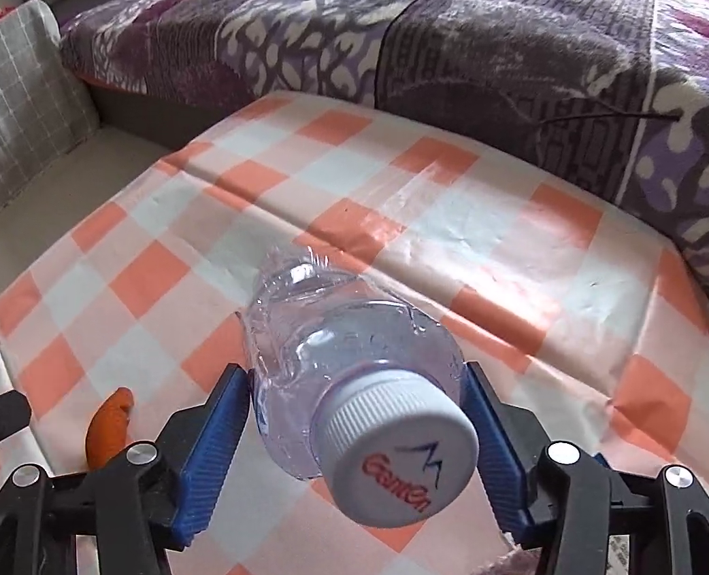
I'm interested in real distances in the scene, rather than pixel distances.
**Question:** What distance is there between the spot at pixel (655, 149) and the spot at pixel (243, 542)?
**Answer:** 15.4 inches.

**Question:** How far away from the viewer does the spot at pixel (345, 43) sit?
**Answer:** 15.5 inches.

**Question:** Which has the larger depth value, the spot at pixel (501, 8) or the spot at pixel (655, 149)?
**Answer:** The spot at pixel (501, 8).

**Question:** Quick one: the spot at pixel (185, 382) or the spot at pixel (449, 138), which is farther out from the camera?
**Answer:** The spot at pixel (449, 138).

**Question:** What's the range from the camera to the spot at pixel (289, 516)?
**Answer:** 7.2 inches.

**Question:** In this picture, how far from the camera is the spot at pixel (243, 542)?
**Answer:** 7.0 inches.

